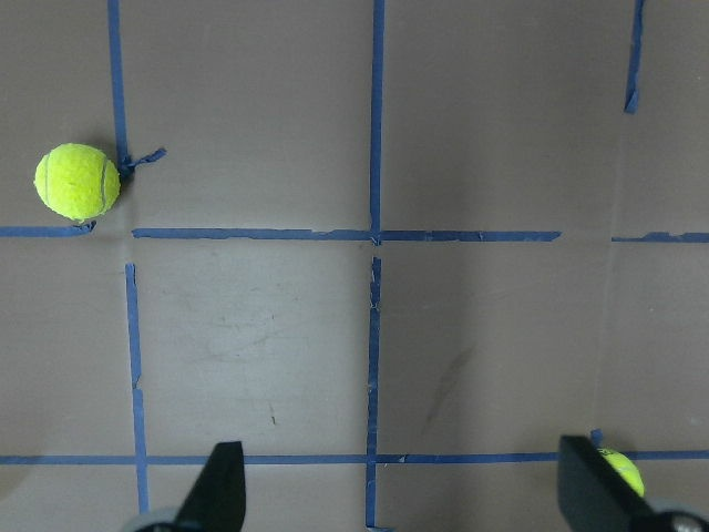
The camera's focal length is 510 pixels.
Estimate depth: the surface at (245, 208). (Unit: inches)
The surface at (245, 208) is at a depth of 19.5 in.
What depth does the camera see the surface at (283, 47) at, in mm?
Looking through the camera, the surface at (283, 47) is about 471 mm away.
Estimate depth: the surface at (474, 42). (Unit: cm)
Seen from the camera, the surface at (474, 42) lies at a depth of 47.7 cm.
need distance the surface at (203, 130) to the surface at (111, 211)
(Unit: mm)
Between the surface at (203, 130) and the surface at (111, 211), the distance is 118 mm.
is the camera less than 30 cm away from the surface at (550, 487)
No
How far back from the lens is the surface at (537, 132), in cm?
Looking through the camera, the surface at (537, 132) is about 49.4 cm away.
